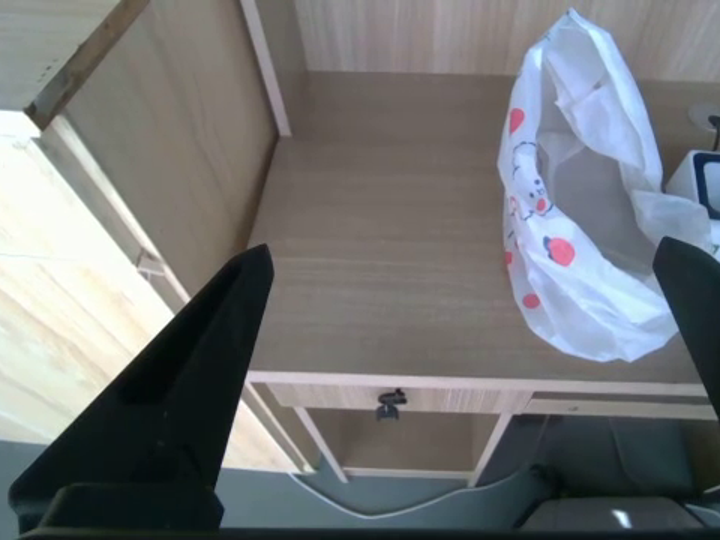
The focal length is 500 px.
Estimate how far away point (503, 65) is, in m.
0.710
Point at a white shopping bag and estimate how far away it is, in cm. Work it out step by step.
Pixel: (570, 278)
Opposite edges: (516, 82), (659, 345)
Size in the image = √((659 − 516)² + (345 − 82)²) = 299 px
Actual size ≈ 27.0 cm
Depth = focal length × actual size ÷ size in the image = 500 × 27.0 ÷ 299 = 45.2 cm
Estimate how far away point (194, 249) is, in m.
0.474
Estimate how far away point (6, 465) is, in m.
1.093
